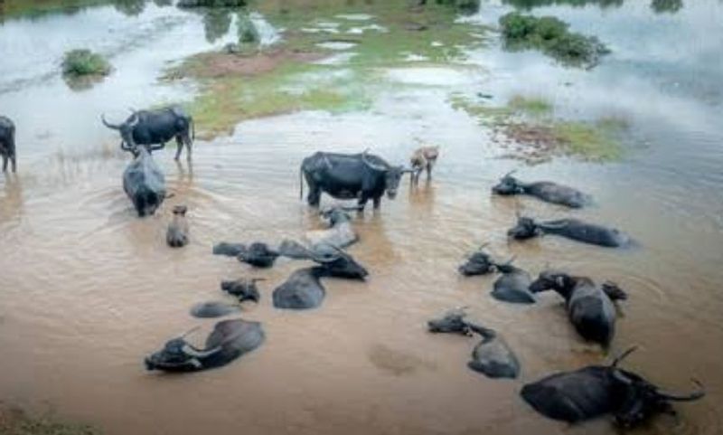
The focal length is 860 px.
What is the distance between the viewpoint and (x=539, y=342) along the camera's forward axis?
991cm

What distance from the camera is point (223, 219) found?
13.5 m

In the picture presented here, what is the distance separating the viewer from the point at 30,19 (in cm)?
3466

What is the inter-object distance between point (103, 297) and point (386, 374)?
402 cm

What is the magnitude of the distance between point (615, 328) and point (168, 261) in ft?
20.1

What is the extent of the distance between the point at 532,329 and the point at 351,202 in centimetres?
508

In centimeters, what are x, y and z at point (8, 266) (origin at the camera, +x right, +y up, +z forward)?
(-492, -68, 1193)

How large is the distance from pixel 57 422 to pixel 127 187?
19.7 ft

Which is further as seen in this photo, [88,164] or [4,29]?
[4,29]

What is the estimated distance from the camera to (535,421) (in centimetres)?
842

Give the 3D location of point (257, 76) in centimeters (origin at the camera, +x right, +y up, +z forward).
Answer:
(-287, 387, 2348)

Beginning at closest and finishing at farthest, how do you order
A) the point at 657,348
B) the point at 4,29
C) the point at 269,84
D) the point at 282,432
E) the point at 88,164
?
1. the point at 282,432
2. the point at 657,348
3. the point at 88,164
4. the point at 269,84
5. the point at 4,29

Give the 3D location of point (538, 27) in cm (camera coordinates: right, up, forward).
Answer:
(601, 645, 2908)

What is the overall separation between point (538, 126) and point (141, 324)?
10997mm

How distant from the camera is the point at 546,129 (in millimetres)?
18281

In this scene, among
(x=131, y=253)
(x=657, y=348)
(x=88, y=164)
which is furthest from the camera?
(x=88, y=164)

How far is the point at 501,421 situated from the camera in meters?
8.47

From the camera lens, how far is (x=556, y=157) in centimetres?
1656

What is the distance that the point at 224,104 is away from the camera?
802 inches

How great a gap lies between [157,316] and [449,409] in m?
3.94

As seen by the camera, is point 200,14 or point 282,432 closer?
point 282,432

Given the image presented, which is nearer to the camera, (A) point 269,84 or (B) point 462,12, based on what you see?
(A) point 269,84

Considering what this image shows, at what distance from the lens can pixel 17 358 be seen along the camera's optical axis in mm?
9609
